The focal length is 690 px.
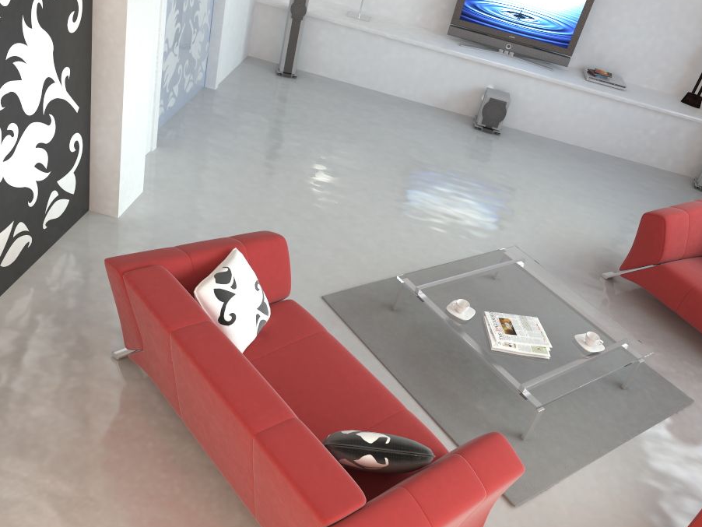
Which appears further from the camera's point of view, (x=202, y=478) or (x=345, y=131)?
(x=345, y=131)

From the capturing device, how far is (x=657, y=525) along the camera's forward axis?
3.44 meters

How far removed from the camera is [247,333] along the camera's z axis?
125 inches

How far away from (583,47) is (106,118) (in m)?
5.52

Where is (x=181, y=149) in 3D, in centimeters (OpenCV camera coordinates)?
(-136, -91, 551)

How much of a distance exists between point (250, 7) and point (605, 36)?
3.84 m

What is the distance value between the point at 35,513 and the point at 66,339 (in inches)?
40.3

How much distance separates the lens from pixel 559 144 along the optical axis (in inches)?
295

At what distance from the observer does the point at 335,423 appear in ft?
9.82

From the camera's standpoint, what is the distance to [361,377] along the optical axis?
324 cm

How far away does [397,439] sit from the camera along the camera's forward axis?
2.55 metres

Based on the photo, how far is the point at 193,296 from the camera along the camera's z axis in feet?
10.6

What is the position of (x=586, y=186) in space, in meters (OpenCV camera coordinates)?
(2.29, -0.75, 6.72)

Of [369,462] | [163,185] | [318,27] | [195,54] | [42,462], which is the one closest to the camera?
[369,462]

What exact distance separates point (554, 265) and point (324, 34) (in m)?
3.71

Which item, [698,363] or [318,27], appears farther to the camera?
[318,27]

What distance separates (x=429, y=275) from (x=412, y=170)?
2.08 meters

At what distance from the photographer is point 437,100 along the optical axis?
7.56m

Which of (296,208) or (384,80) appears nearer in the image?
(296,208)

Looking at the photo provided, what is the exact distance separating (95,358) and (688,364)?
12.2 ft

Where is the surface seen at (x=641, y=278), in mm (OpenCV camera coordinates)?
(2106, 107, 5016)

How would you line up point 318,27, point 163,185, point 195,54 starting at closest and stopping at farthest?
point 163,185
point 195,54
point 318,27

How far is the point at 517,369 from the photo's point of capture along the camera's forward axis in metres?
3.72
